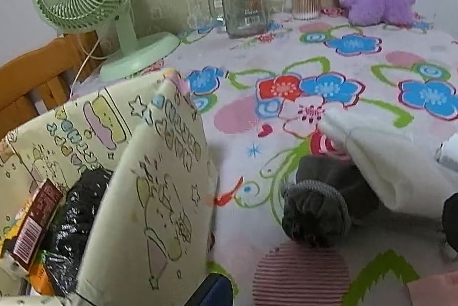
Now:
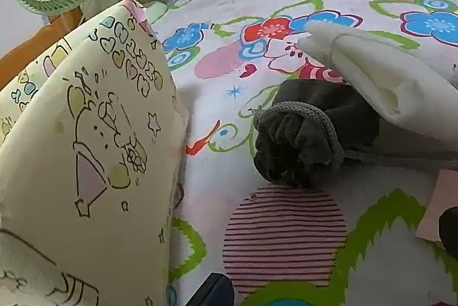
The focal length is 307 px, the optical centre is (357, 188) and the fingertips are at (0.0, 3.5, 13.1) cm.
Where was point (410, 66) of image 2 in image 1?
[408, 162]
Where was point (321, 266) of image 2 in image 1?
out of view
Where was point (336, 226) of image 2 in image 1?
[342, 276]
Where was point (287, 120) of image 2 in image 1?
[311, 196]
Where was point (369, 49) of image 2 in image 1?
[377, 145]
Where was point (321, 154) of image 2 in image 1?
[336, 224]
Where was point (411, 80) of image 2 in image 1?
[407, 178]
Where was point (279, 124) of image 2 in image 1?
[305, 199]
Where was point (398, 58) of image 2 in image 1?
[399, 156]
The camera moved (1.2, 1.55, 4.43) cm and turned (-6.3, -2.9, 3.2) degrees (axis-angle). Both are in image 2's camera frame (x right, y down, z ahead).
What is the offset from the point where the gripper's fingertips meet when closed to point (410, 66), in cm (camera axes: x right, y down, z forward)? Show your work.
Match in image 1: (408, 162)
Lens distortion: too large to triangulate
Estimated depth ≈ 11.2 cm
Right of the camera ≈ 2.1 cm
Down from the camera ≈ -4.8 cm
From the fingertips = (right, down, depth) - fingertips = (2.1, -4.8, 11.2) - (0.0, 3.5, 13.1) = (2.1, -8.3, -1.9) cm
Between the fingers? no
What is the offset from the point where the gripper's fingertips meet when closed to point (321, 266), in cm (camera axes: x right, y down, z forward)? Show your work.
Match in image 1: out of view, so can't triangulate
Estimated depth ≈ 12.3 cm
Right of the camera = (x - centre x) × depth / focal length = (321 - 357) × 12.3 / 307 = -1.4 cm
Down from the camera = (y - centre y) × depth / focal length = (266 - 188) × 12.3 / 307 = 3.1 cm
From the fingertips = (right, down, depth) - fingertips = (-1.4, 3.1, 12.3) - (0.0, 3.5, 13.1) = (-1.4, -0.4, -0.8) cm
Between the fingers? yes
